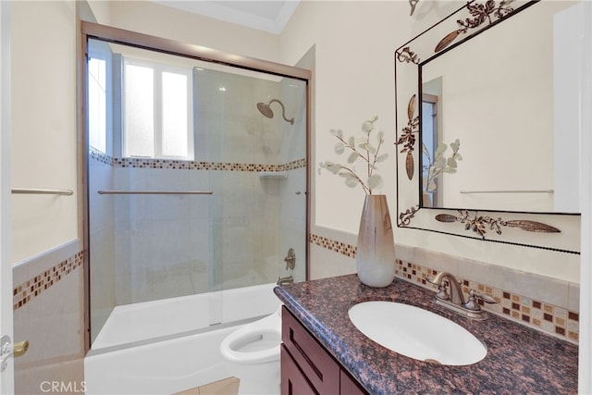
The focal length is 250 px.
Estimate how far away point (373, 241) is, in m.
1.016
